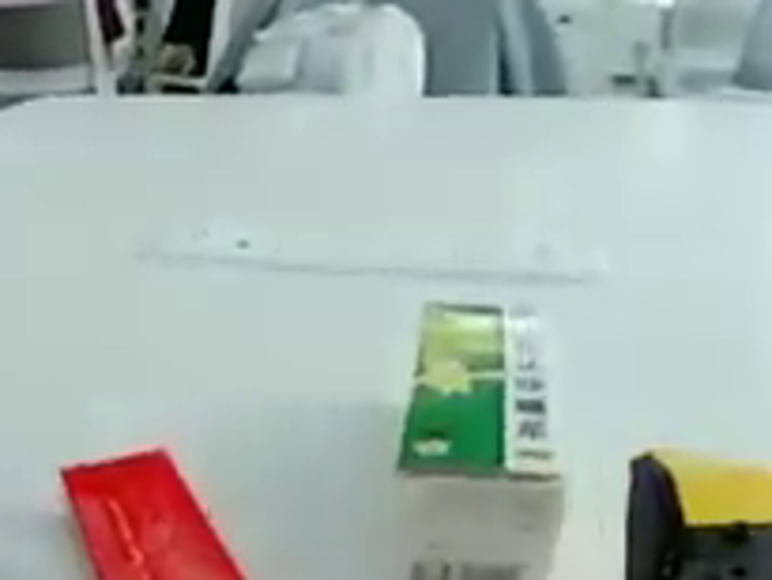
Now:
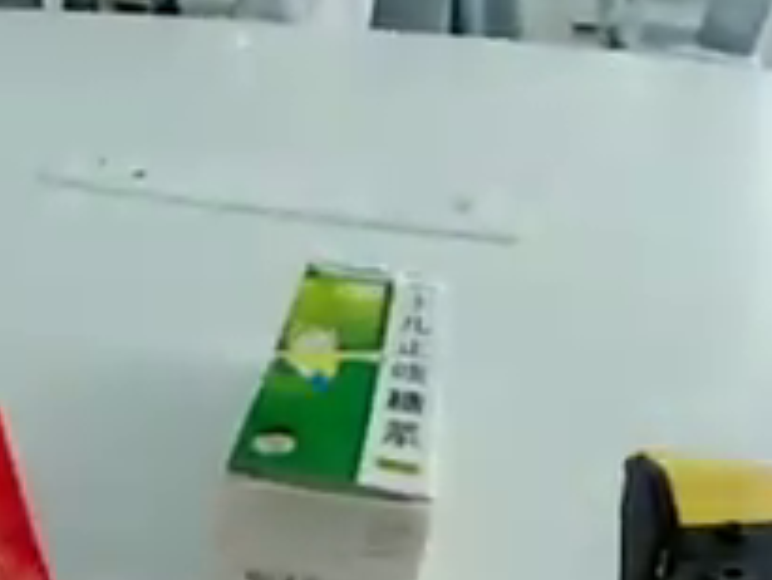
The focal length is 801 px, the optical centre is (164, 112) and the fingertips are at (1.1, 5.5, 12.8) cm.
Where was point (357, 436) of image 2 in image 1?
[497, 435]
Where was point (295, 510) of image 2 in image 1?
[456, 499]
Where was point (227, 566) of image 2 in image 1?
[397, 559]
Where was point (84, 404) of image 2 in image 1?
[237, 442]
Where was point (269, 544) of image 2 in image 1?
[437, 530]
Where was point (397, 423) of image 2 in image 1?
[527, 423]
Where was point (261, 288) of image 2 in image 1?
[375, 336]
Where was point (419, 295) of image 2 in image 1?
[524, 326]
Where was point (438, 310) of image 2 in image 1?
[541, 337]
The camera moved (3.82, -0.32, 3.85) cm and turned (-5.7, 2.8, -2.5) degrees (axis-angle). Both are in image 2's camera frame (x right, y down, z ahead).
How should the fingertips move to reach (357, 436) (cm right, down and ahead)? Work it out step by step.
Same point in image 1: (497, 435)
Lens distortion: too large to triangulate
Depth by eye ≈ 18.6 cm
Right of the camera ≈ 4.9 cm
Down from the camera ≈ 8.2 cm
Offset = (right, down, depth) − fingertips = (4.9, 8.2, 18.6) − (1.1, 5.5, 12.8) = (3.8, 2.7, 5.8) cm
Would the fingertips close on that exact spot? no
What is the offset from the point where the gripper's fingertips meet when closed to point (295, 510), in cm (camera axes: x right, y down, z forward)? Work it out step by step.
Same point in image 1: (456, 499)
Lens distortion: too large to triangulate
Depth by eye ≈ 17.5 cm
Right of the camera ≈ 3.2 cm
Down from the camera ≈ 9.7 cm
Offset = (right, down, depth) − fingertips = (3.2, 9.7, 17.5) − (1.1, 5.5, 12.8) = (2.1, 4.2, 4.7) cm
Would the fingertips close on that exact spot? no
